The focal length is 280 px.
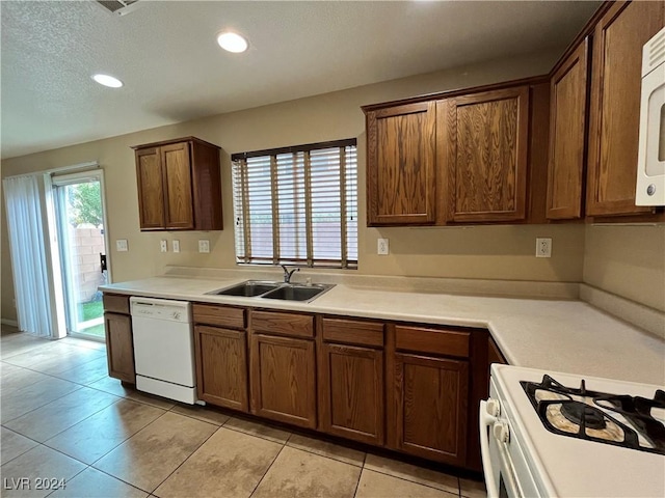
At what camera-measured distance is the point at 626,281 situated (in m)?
1.39

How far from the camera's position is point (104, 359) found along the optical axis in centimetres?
320

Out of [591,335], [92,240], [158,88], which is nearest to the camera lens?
[591,335]

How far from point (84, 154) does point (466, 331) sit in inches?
175

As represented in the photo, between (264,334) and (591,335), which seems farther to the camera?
(264,334)

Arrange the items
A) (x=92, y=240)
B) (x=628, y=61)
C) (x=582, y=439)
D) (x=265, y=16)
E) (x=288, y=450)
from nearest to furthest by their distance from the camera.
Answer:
(x=582, y=439), (x=628, y=61), (x=265, y=16), (x=288, y=450), (x=92, y=240)

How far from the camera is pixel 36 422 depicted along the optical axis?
6.98ft

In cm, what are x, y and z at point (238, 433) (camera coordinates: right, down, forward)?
(-66, 130, 196)

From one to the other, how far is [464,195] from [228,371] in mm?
2016

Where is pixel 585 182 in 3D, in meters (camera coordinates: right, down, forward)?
(1.10, -0.29, 1.20)

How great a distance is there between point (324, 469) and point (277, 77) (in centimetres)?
261

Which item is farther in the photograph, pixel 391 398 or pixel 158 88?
pixel 158 88

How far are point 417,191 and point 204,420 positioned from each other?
2.28 meters

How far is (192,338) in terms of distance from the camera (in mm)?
2104

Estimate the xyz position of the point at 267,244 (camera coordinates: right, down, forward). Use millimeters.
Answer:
(-611, -44, 2609)

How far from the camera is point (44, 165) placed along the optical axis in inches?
145

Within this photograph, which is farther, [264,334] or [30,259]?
[30,259]

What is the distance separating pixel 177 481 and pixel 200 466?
133 mm

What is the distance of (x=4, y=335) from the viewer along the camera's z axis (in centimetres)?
400

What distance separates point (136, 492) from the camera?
152 centimetres

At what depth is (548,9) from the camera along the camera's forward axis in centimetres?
142

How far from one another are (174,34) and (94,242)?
330 cm

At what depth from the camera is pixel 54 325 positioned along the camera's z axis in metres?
3.79
